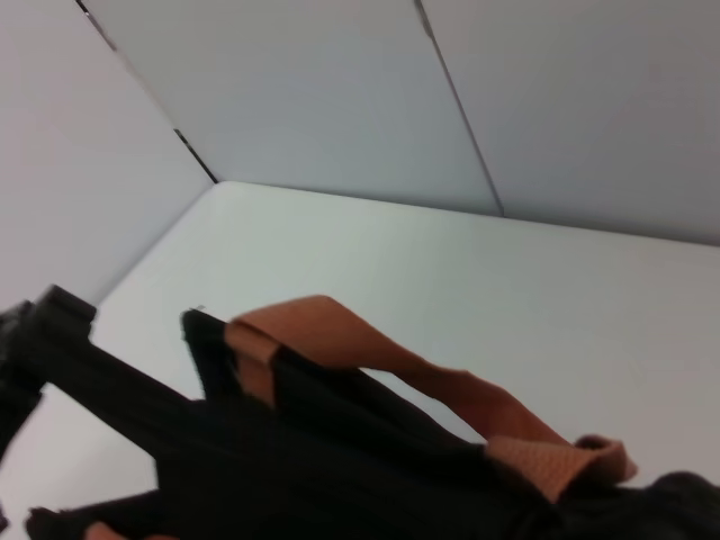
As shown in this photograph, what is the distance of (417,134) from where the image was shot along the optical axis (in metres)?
0.54

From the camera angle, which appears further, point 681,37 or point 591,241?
point 591,241

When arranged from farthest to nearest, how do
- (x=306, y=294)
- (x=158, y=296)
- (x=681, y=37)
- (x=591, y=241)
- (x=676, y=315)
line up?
(x=158, y=296), (x=306, y=294), (x=591, y=241), (x=676, y=315), (x=681, y=37)

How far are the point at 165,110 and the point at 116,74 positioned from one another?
0.06 metres

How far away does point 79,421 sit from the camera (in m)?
0.64

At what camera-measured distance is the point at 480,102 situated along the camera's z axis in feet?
1.56

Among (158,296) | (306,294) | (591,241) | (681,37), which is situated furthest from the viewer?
(158,296)

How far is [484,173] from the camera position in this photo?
21.19 inches

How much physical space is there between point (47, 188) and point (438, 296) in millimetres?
423

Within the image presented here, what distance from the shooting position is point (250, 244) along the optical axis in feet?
2.25

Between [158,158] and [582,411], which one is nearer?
[582,411]

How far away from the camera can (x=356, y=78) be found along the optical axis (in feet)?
1.74

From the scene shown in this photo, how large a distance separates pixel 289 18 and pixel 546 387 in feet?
1.07

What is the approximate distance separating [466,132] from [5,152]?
0.44 m

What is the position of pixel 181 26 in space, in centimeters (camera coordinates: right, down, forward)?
(-16.5, -21.8, 60.9)

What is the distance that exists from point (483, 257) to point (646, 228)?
11.8 cm

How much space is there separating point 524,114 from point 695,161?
0.11 m

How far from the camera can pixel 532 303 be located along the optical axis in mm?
479

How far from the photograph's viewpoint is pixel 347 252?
609 mm

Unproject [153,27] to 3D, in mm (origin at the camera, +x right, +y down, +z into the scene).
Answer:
(-198, -227, 637)

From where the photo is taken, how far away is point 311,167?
67.1 cm

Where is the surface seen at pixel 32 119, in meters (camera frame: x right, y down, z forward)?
(-0.325, -0.148, 0.666)
